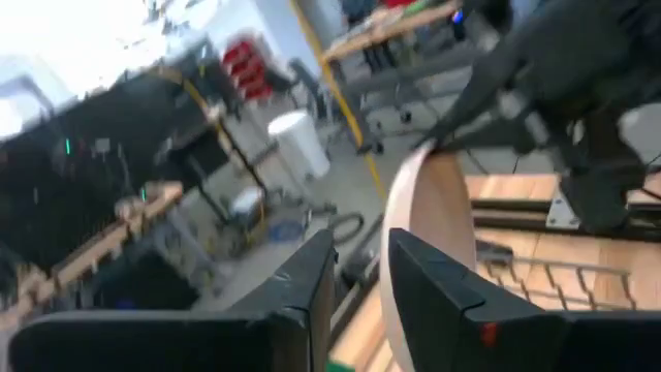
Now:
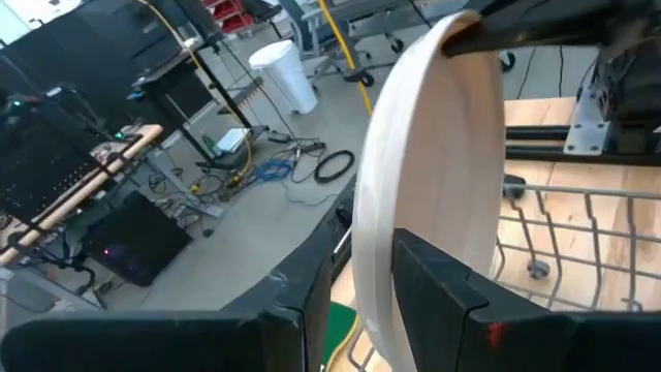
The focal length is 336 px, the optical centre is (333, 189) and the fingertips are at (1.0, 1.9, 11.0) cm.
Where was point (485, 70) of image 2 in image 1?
[455, 177]
